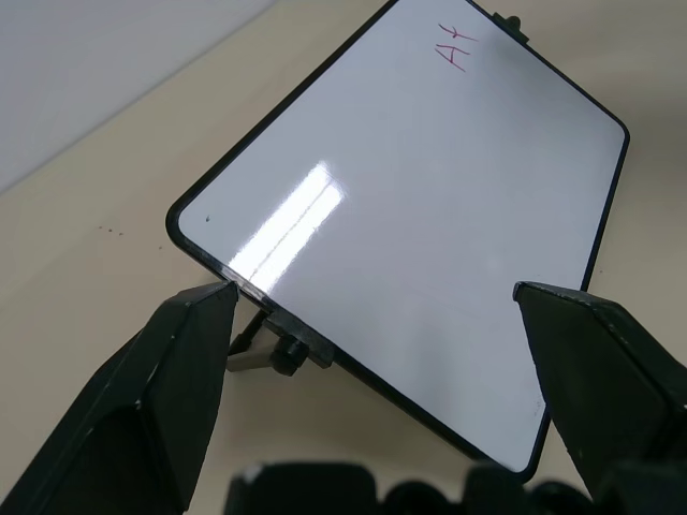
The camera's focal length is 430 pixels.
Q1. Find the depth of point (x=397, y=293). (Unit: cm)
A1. 18.1 cm

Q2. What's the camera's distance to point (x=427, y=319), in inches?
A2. 7.1 in

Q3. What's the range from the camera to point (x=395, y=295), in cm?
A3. 18.0 cm

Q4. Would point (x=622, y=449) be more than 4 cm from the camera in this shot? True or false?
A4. true

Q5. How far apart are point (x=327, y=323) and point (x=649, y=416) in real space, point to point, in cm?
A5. 11.6 cm

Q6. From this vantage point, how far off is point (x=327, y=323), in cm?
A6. 16.6 cm

